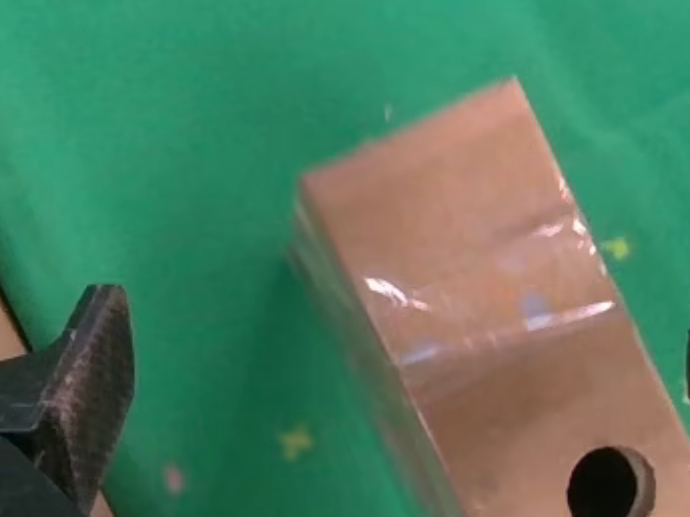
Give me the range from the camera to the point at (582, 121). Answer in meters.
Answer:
About 0.398m.
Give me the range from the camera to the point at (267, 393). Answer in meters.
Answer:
About 0.382m.
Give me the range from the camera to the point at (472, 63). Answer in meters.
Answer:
About 0.395m.
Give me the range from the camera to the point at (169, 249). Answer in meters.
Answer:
About 0.378m.
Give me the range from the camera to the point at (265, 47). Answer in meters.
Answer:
About 0.389m.
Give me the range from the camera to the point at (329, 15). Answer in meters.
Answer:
About 0.392m.
